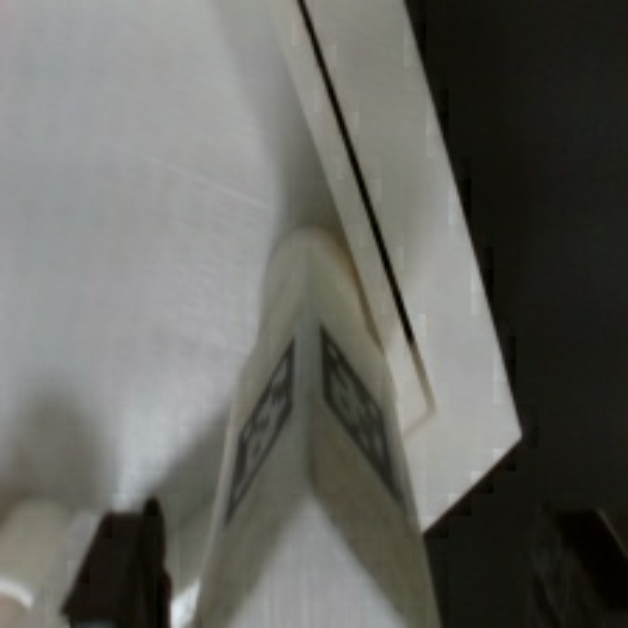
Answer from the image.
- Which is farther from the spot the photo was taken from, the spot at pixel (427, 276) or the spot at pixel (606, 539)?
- The spot at pixel (427, 276) is the farther one.
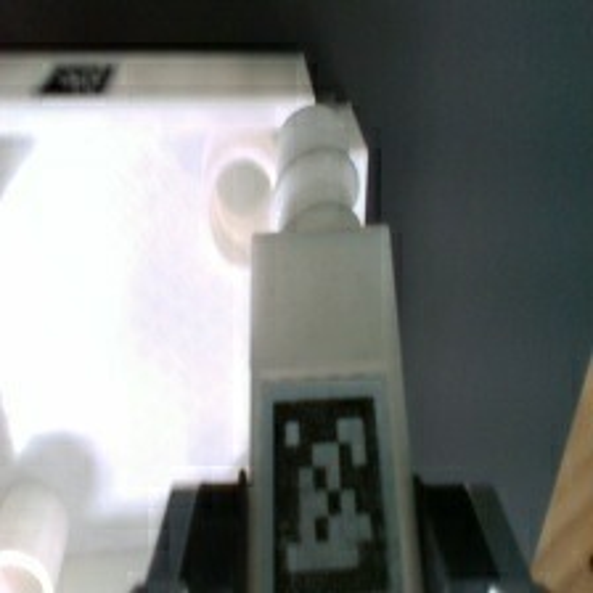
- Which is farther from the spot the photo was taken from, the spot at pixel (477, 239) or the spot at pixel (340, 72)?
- The spot at pixel (477, 239) is the farther one.
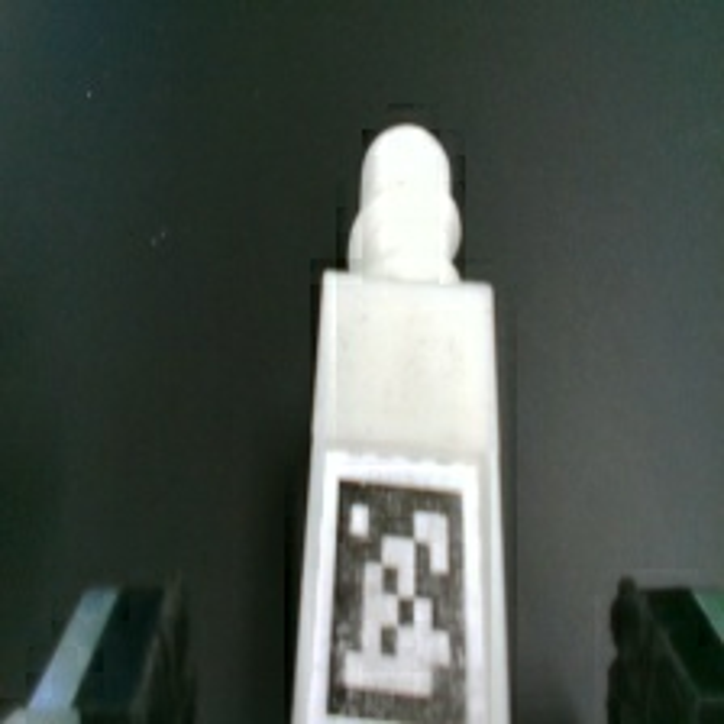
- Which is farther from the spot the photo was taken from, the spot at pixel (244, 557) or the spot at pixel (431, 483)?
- The spot at pixel (244, 557) is the farther one.
